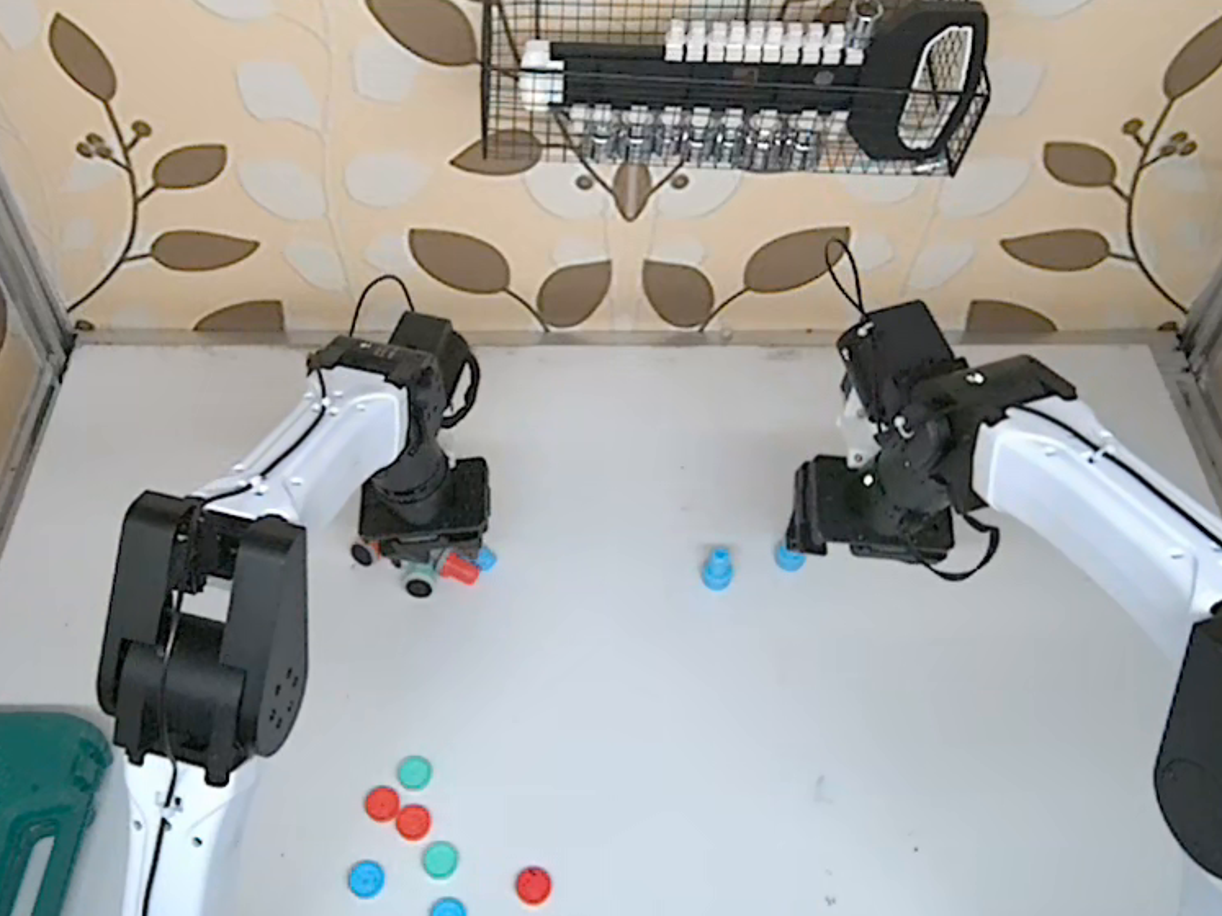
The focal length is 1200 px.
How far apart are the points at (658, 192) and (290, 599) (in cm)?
65.4
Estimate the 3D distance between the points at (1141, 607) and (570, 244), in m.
0.709
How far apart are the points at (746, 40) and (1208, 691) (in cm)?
51.7
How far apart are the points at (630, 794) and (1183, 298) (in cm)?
78.8
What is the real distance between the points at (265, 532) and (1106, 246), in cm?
91.8
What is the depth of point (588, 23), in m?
0.964
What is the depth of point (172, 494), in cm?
62.8
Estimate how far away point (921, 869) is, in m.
0.896
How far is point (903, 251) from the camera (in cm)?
118.6
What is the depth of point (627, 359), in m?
1.230
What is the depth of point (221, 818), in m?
0.625
